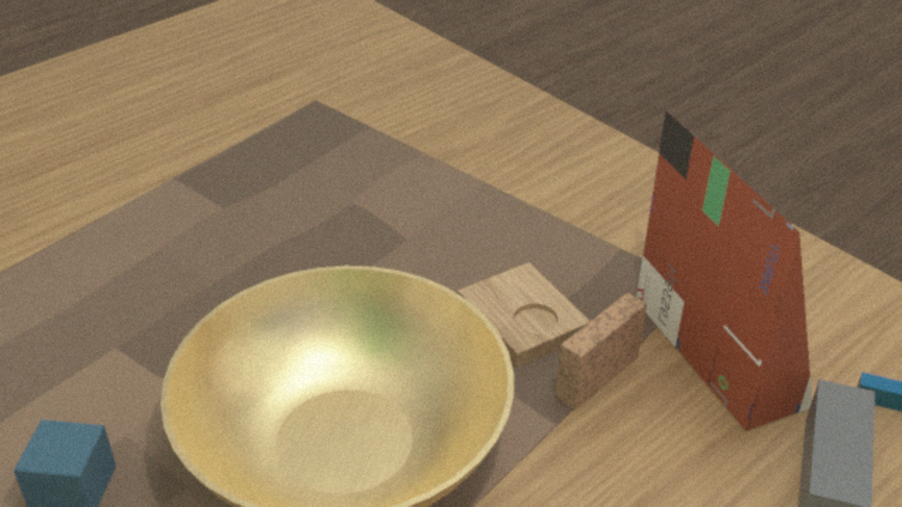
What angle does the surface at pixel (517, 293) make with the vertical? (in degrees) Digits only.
90
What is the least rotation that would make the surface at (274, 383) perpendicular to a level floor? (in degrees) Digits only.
57
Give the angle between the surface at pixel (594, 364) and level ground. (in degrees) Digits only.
90
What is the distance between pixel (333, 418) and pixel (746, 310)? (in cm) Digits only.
22.8
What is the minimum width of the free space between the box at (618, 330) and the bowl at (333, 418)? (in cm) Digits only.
3.4
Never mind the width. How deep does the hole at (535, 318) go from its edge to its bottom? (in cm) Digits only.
0.4
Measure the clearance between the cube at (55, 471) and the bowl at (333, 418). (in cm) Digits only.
3.6
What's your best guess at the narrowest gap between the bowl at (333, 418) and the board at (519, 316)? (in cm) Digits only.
3.7
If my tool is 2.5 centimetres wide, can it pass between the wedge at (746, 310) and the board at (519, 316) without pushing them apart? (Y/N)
Y
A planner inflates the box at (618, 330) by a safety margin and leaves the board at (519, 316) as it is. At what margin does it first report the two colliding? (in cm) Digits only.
1.8
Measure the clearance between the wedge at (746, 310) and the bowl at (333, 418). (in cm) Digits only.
11.6
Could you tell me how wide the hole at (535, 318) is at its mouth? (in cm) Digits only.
2.7
